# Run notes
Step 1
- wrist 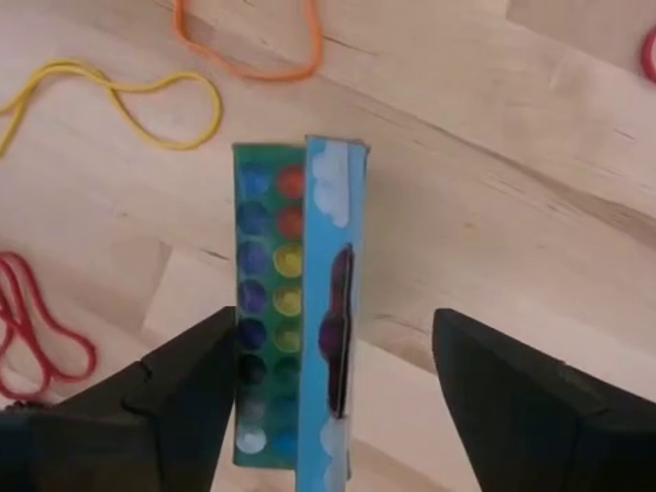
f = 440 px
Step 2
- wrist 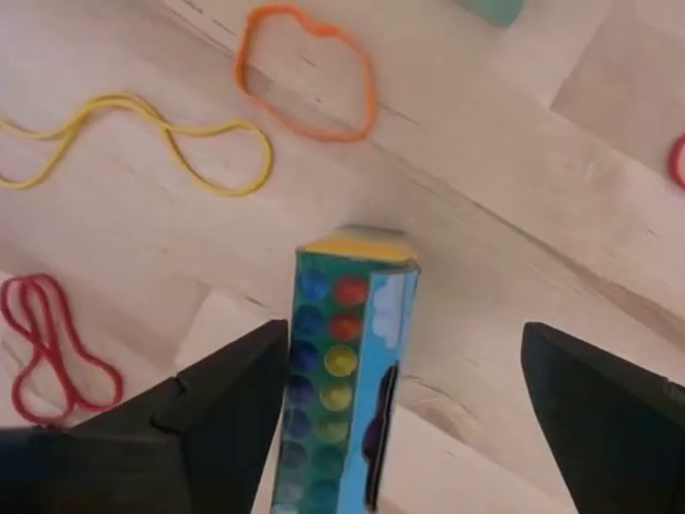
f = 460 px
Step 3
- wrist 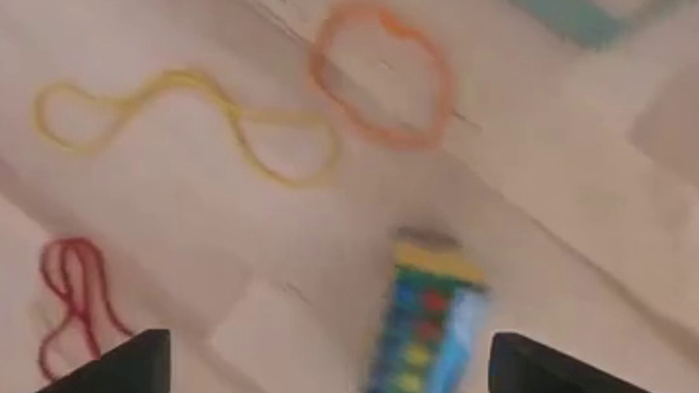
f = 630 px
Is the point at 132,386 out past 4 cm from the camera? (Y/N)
Y

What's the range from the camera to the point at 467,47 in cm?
Roughly 26.8 cm

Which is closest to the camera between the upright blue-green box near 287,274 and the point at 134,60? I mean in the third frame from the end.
The upright blue-green box near 287,274

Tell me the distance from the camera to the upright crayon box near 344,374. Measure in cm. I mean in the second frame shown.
Roughly 10.7 cm

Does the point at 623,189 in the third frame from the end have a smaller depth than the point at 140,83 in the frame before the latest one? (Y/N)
Y

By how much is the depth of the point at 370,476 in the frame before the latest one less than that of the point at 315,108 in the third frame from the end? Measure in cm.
7.0 cm

